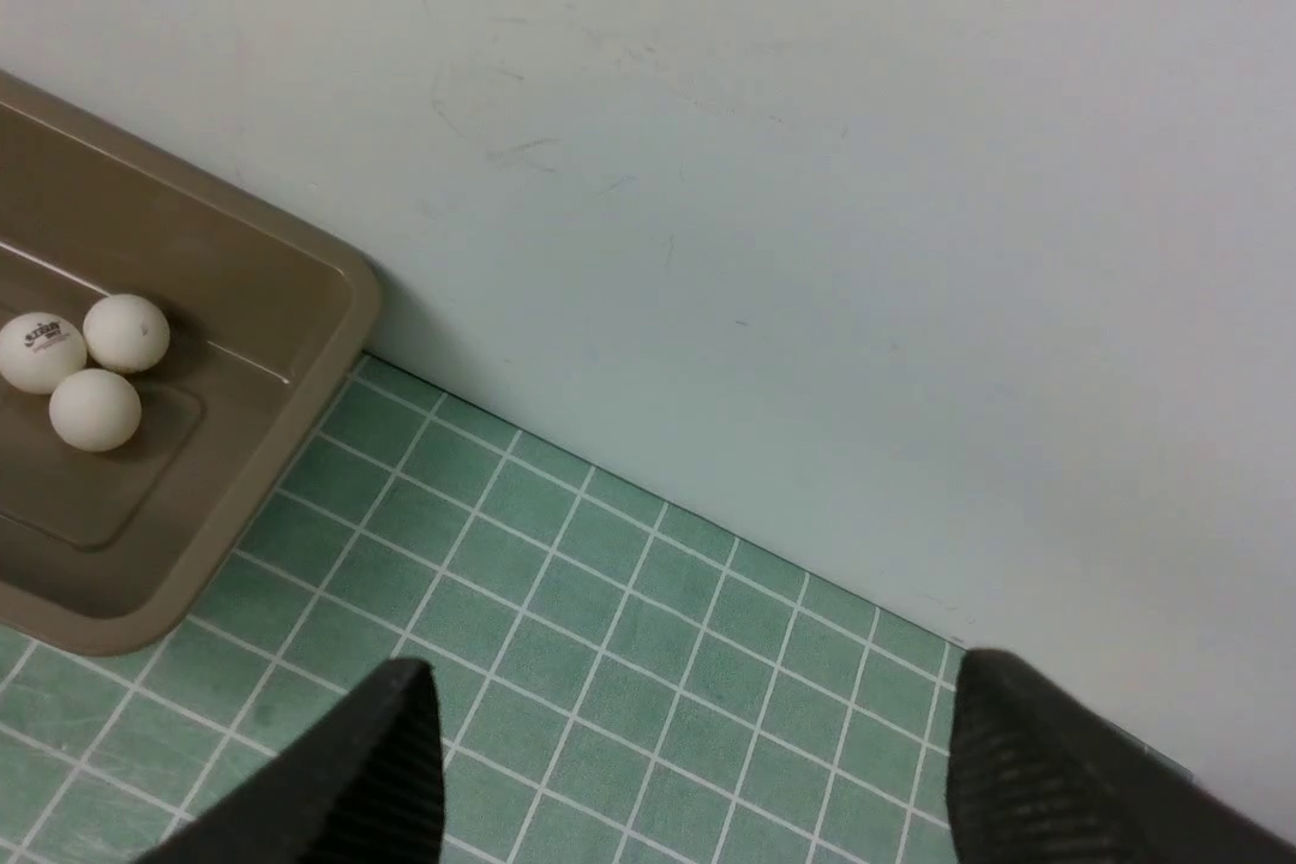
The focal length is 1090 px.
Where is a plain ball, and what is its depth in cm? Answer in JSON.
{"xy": [125, 319], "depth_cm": 54.2}
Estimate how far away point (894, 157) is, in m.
0.401
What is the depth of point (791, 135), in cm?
40.9
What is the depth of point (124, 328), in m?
0.541
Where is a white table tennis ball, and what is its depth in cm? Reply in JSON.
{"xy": [93, 406], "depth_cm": 51.9}
